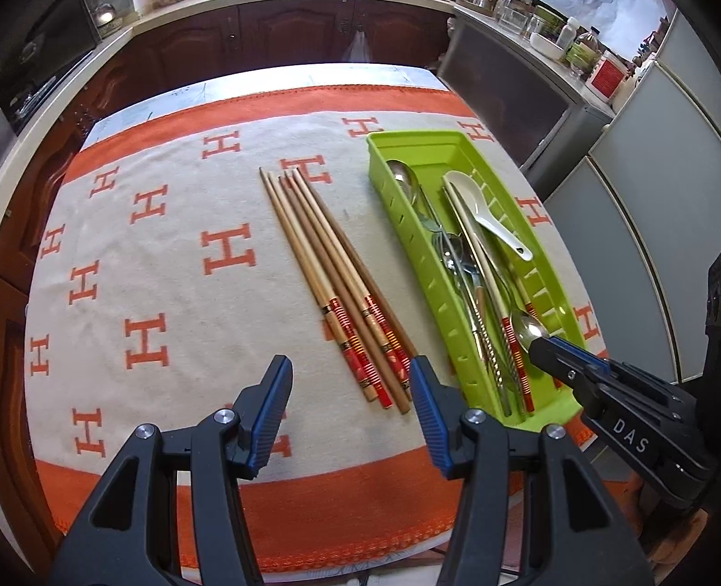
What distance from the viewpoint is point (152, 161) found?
24.9 centimetres

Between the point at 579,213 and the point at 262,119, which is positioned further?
the point at 579,213

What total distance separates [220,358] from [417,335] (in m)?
0.153

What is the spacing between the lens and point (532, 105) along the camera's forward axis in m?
0.524

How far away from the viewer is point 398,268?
0.239 meters

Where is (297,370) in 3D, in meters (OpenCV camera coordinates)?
(-0.045, 0.056, 0.197)

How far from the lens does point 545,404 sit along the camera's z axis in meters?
0.208

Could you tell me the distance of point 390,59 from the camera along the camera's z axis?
771 mm

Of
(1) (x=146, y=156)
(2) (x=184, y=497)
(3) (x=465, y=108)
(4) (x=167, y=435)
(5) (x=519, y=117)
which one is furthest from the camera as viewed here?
(5) (x=519, y=117)

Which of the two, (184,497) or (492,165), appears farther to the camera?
(492,165)

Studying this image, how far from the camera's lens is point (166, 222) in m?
0.223

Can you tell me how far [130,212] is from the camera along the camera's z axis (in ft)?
0.725

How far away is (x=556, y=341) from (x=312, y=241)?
0.201m

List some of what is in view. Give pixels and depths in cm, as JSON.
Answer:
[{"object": "white ceramic spoon", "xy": [486, 210], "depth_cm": 26.1}]

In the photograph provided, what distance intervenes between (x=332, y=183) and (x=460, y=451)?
0.254 meters

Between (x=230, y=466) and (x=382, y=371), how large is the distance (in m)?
0.148

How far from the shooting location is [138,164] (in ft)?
0.805

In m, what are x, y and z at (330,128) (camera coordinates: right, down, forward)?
(-0.035, -0.196, 0.298)
